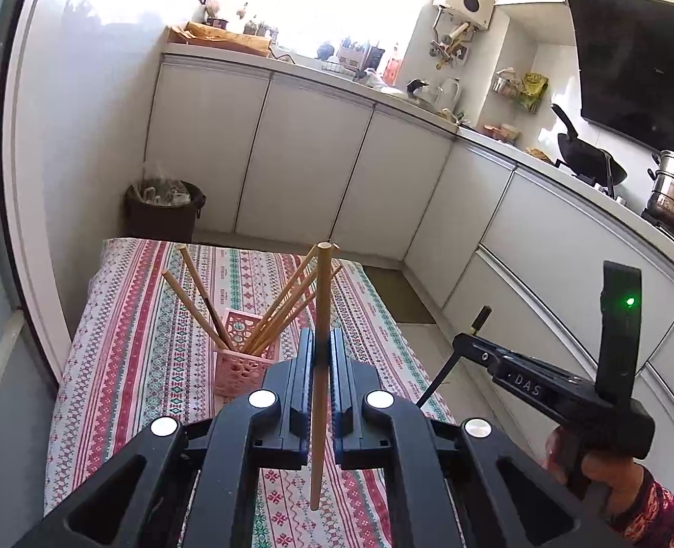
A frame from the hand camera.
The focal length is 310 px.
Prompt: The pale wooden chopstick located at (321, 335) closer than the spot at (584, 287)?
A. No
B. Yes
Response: B

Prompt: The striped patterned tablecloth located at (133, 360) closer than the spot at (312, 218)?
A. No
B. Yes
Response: B

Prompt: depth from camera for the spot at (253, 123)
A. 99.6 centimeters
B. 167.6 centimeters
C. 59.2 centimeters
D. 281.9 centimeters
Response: A

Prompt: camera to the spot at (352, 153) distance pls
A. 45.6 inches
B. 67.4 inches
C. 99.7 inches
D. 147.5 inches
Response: A

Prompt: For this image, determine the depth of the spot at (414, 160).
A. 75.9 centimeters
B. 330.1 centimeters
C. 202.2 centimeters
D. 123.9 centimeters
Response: D

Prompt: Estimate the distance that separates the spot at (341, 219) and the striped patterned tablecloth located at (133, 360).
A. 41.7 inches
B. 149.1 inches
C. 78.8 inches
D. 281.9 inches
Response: A

